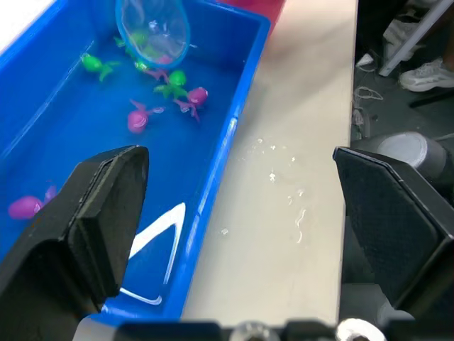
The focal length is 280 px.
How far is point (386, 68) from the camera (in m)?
1.179
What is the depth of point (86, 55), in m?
0.278
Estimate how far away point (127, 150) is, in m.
0.081
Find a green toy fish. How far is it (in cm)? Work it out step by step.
Location: (177, 78)
Edge pixels: (165, 97), (185, 78)
Apparent span = sqrt((185 - 165)^2 + (97 - 78)^2) = 28 px
Actual span: about 2.8 cm
Depth = focal length * actual span / apparent span = 280 * 2.8 / 28 = 28.0 cm
